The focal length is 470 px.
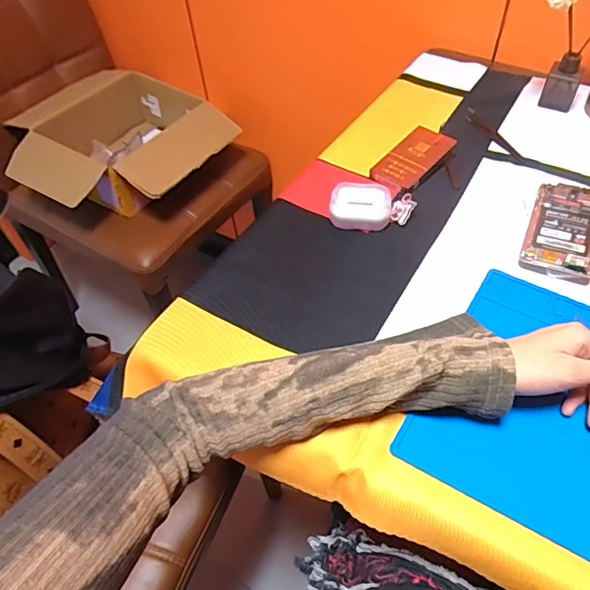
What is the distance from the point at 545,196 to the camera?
518 millimetres

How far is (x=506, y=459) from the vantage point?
34.7cm

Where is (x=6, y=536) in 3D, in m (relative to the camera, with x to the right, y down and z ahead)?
(-0.133, 0.113, 0.222)

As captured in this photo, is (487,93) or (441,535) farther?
(487,93)

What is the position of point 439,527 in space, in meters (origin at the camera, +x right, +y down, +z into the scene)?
(0.107, 0.172, 0.324)

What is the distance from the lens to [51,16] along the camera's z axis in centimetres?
113.3

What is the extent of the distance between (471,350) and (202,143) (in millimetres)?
827

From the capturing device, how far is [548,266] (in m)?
0.454

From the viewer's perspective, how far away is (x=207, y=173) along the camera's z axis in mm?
1092

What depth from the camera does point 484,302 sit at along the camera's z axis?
44.0 centimetres

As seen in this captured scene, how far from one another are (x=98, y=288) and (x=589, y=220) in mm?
1574

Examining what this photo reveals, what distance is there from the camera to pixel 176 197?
1.054 metres

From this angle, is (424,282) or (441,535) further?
(424,282)

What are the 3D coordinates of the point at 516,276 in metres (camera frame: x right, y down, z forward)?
(0.226, -0.017, 0.466)

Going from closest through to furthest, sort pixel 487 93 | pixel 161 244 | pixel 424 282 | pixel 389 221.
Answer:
1. pixel 424 282
2. pixel 389 221
3. pixel 487 93
4. pixel 161 244

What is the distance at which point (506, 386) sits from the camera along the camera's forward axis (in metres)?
0.327

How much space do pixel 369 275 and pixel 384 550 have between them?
26.9 cm

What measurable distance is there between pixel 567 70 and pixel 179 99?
0.872m

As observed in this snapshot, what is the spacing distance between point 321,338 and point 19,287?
0.312 m

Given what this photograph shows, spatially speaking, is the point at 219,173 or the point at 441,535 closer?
the point at 441,535

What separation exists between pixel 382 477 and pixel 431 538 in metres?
0.058

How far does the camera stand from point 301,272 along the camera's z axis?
499 mm

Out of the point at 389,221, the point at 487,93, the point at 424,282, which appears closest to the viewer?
the point at 424,282
